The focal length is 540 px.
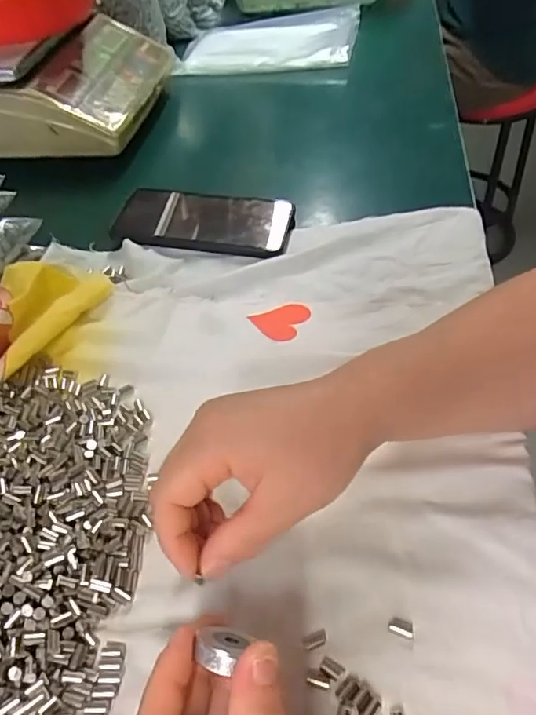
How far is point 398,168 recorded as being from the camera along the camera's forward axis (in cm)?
56.2

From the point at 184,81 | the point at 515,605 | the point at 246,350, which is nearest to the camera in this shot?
the point at 515,605

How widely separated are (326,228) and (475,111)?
1032 millimetres

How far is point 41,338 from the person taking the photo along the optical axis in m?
0.389

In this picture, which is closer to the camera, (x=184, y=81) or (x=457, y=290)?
(x=457, y=290)

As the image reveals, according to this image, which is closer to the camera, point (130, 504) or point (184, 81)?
point (130, 504)

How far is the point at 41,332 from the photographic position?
390 mm

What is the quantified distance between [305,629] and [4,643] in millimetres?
149

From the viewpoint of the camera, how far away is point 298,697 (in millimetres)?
240

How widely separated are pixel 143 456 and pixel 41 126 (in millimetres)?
430

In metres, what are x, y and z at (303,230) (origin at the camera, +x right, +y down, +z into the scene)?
(0.028, -0.112, 0.497)

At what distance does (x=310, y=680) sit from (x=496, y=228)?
168.6cm

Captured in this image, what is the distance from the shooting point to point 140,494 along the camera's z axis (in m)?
0.318

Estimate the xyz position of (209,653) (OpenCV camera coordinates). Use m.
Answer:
(-0.024, 0.115, 0.199)

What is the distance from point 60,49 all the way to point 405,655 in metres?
0.673

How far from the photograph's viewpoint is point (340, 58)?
0.751 meters

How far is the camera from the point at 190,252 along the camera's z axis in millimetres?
485

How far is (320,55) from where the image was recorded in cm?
76.5

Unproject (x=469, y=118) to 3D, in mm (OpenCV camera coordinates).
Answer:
(461, -550, 1334)

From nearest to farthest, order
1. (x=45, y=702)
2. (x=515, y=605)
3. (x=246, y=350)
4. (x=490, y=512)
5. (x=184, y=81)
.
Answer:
(x=45, y=702) < (x=515, y=605) < (x=490, y=512) < (x=246, y=350) < (x=184, y=81)

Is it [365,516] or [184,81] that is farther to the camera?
[184,81]

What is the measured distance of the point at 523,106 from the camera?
1356 millimetres

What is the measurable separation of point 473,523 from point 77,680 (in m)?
0.220
